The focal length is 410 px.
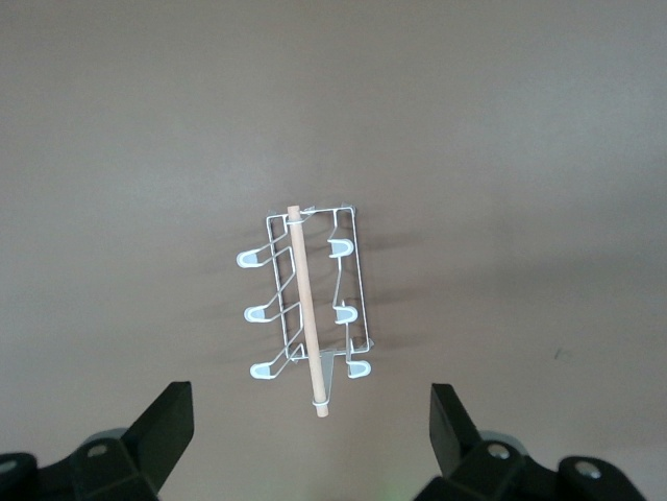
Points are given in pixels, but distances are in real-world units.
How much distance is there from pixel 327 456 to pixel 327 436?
37mm

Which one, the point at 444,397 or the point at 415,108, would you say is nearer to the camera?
the point at 444,397

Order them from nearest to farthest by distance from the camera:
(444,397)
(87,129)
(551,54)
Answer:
(444,397) < (551,54) < (87,129)

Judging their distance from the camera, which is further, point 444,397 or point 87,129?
point 87,129

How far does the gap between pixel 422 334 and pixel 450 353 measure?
55mm

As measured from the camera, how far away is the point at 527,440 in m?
0.663

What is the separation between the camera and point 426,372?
65.2 centimetres

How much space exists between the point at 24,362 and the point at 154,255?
0.302 meters

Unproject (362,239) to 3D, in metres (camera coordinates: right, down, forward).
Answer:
(0.039, -0.024, 0.623)

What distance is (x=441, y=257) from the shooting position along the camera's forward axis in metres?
0.623

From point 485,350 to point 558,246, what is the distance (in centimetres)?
19.5

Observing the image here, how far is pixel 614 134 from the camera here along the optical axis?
1.920ft

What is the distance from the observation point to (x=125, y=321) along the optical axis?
660 mm

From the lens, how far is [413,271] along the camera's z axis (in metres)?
0.628

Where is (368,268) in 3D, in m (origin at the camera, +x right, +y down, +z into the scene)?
(0.049, 0.021, 0.630)

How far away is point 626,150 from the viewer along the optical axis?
58.8cm

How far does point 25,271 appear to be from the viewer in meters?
0.653
